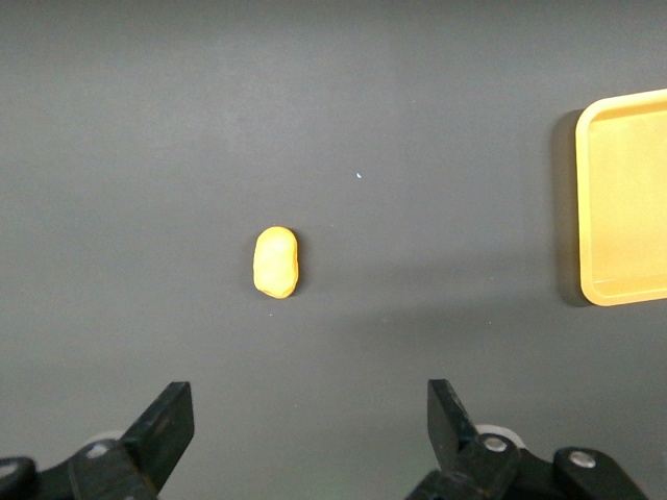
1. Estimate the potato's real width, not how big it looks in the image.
0.058 m or so.
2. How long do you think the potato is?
Looks like 0.091 m.
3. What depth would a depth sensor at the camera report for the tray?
I'd estimate 0.518 m.
